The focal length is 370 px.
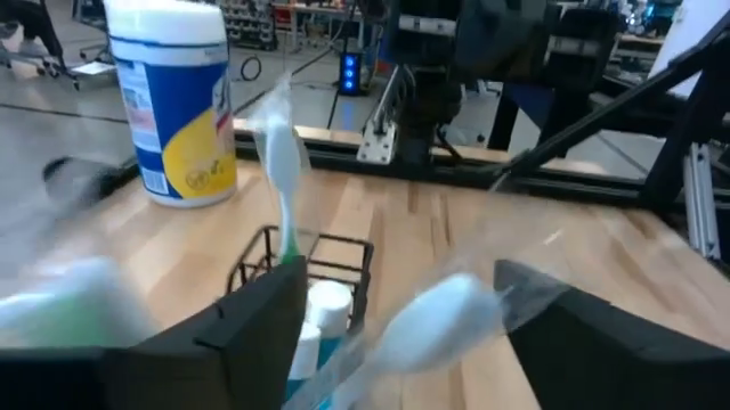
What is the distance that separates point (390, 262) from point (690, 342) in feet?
1.27

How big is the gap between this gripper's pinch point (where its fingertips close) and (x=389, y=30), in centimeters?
24.9

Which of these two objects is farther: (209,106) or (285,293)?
(209,106)

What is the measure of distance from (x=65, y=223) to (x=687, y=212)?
2.868ft

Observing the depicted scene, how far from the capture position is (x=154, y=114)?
439mm

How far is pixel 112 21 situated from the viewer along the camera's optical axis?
0.40 meters

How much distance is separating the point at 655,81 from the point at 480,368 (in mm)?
527

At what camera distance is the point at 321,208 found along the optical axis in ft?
1.80

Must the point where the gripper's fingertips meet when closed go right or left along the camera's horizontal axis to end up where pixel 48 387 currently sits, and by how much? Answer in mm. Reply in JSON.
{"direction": "left", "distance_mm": 42}

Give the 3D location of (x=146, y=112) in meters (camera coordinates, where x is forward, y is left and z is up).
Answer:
(0.439, 0.266, 0.116)

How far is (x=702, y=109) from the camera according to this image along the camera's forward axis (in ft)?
1.76

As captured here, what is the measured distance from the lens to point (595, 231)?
57.1 cm

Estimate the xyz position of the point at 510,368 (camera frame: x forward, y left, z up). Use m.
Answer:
(0.312, -0.121, -0.136)

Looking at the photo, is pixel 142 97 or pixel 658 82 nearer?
pixel 142 97

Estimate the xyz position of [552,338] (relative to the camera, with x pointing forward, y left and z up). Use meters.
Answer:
(0.079, -0.040, -0.028)

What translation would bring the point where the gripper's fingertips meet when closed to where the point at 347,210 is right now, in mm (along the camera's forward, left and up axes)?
(445, 42, 17)

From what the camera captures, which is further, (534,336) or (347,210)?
(347,210)

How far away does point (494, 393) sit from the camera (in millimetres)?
288

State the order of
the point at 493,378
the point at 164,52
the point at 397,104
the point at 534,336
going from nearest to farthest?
the point at 534,336, the point at 493,378, the point at 164,52, the point at 397,104

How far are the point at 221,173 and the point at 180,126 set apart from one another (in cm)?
8.7

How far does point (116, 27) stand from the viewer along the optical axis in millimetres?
397

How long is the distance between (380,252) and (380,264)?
0.03 metres

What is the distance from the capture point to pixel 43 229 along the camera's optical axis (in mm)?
428

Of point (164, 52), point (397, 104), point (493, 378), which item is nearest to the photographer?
point (493, 378)

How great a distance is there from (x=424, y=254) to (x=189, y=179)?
1.063 feet

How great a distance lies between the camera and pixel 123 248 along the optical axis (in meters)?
0.42

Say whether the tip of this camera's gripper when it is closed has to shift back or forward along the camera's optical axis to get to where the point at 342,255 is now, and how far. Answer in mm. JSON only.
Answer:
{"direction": "forward", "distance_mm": 336}
